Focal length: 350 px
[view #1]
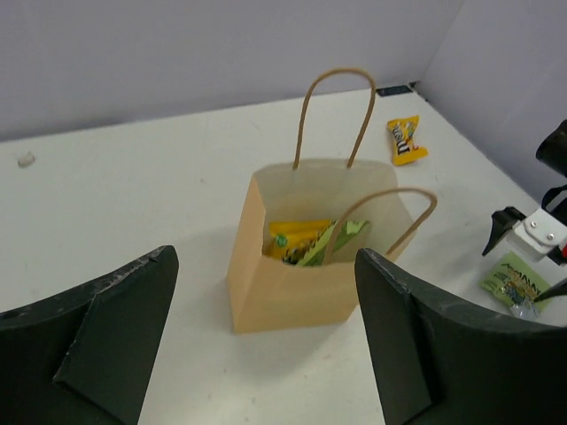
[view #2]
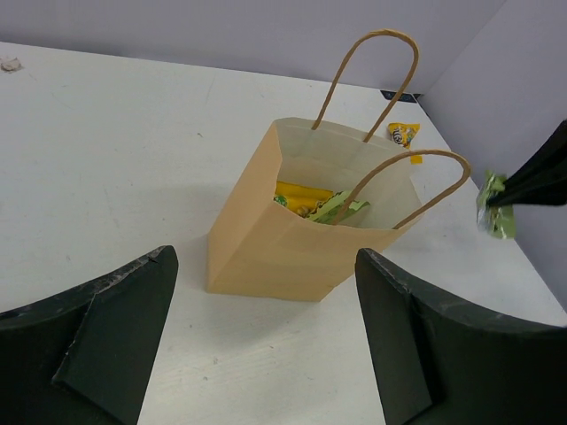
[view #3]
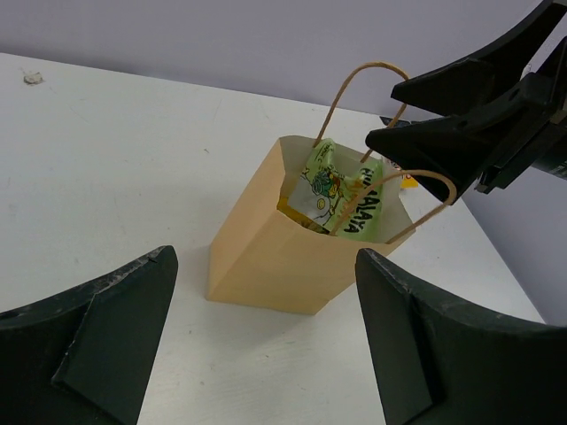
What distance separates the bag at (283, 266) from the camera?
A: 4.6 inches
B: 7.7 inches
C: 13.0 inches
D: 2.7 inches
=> C: 13.0 inches
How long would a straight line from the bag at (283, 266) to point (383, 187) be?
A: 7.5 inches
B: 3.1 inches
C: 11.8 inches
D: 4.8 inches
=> D: 4.8 inches
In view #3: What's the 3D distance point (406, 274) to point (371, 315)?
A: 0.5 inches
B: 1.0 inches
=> B: 1.0 inches
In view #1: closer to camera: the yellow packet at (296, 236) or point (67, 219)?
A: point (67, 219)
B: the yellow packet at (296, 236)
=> B: the yellow packet at (296, 236)
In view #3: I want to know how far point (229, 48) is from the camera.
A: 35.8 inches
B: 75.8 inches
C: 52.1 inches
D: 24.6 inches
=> D: 24.6 inches
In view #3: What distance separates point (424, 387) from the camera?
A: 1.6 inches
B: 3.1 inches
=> B: 3.1 inches
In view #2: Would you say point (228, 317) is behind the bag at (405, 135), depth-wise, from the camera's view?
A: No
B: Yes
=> A: No
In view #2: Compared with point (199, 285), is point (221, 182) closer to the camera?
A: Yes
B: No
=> B: No
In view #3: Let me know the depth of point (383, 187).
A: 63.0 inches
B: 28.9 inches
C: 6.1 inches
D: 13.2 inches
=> D: 13.2 inches
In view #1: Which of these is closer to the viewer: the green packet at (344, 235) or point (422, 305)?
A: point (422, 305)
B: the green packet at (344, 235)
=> A: point (422, 305)
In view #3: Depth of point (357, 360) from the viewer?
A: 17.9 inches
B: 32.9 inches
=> A: 17.9 inches
